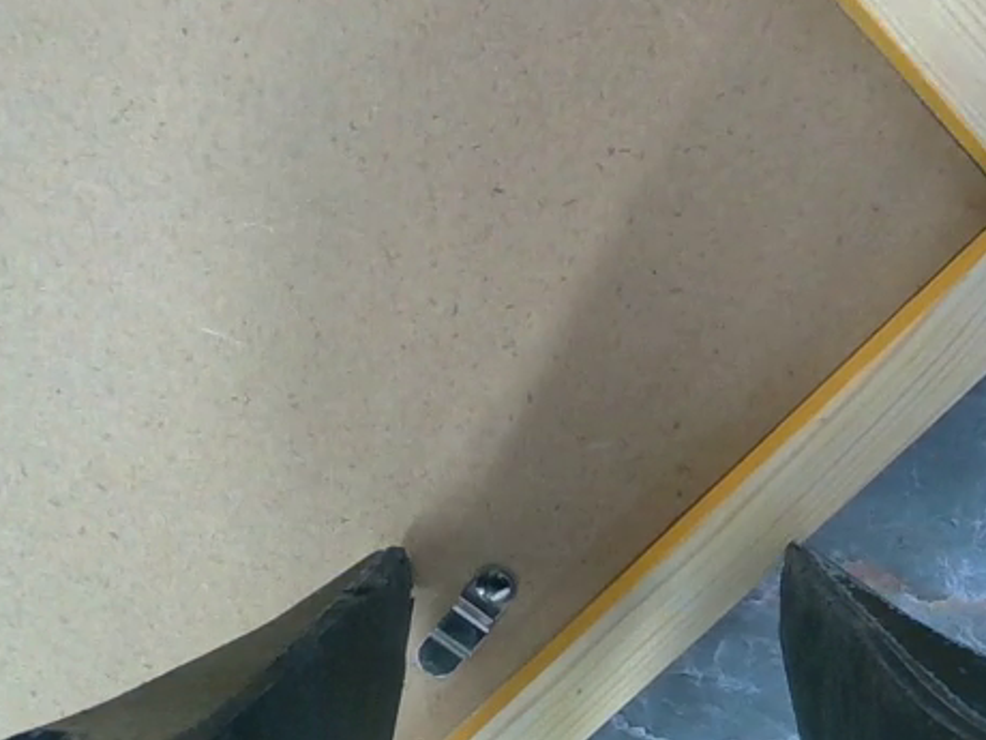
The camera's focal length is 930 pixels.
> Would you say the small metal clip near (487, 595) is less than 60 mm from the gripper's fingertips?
yes
